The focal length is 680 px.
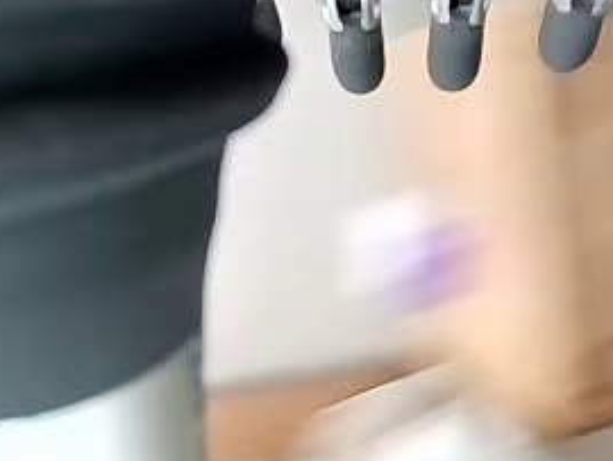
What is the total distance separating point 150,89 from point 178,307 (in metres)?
0.029

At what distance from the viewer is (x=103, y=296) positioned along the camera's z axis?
75 millimetres

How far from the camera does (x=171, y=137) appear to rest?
2.54 inches

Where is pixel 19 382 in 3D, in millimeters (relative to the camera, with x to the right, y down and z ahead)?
(-30, 16, 78)

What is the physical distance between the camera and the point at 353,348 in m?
0.967

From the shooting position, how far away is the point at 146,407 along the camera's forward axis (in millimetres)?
85

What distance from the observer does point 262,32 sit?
70 mm

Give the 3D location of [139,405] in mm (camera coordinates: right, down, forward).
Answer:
(-19, 20, 84)

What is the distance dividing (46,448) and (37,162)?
3.9cm

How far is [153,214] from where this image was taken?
0.238ft

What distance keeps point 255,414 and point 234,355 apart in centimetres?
8.4

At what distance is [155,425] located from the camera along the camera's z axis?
8.7 cm

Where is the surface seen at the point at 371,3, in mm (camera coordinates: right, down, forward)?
(15, -53, 156)

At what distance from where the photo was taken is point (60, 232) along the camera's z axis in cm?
6.9

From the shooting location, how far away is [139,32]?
0.200ft
